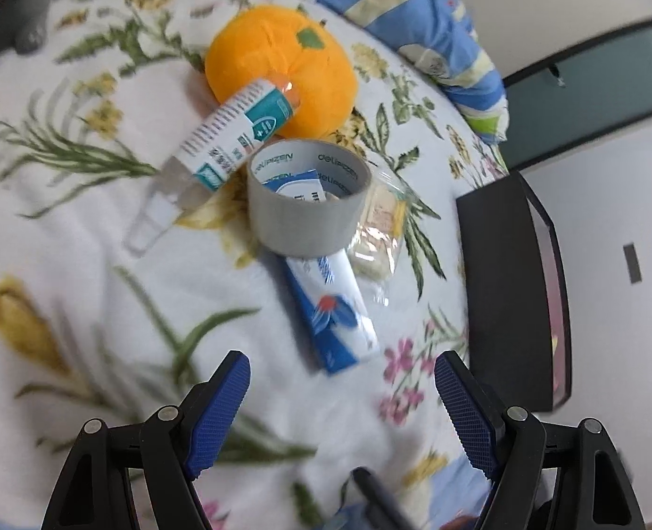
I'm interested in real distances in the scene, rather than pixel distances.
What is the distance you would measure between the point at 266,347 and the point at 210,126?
0.469 feet

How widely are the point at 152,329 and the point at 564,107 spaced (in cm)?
201.5

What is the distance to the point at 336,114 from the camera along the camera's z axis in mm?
215

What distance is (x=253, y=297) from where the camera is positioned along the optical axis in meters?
0.188

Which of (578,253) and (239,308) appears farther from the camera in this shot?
(578,253)

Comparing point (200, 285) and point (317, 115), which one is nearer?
point (200, 285)

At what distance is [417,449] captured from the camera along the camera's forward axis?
23.2cm

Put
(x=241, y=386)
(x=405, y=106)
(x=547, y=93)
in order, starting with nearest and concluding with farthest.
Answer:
(x=241, y=386) → (x=405, y=106) → (x=547, y=93)

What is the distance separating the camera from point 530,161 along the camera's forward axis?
161.9 centimetres

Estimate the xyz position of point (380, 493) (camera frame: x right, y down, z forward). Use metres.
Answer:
(0.026, 0.116, 0.112)

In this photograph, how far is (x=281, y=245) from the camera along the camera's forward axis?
182mm

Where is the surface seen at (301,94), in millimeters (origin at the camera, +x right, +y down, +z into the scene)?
(-19, -125, 186)

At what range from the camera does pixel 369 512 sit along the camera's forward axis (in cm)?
10.6

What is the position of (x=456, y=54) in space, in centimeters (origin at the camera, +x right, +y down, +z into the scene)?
(25.1, -42.8, 42.6)

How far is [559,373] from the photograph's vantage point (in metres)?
0.348

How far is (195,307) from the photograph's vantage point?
164 millimetres

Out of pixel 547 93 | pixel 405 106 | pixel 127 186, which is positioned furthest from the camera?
pixel 547 93

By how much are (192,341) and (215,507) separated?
109 mm

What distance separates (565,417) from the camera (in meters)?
1.208

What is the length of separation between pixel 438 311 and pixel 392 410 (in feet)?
0.418

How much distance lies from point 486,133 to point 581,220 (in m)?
1.504

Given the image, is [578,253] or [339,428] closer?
[339,428]

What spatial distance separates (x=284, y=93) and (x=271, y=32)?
0.233ft
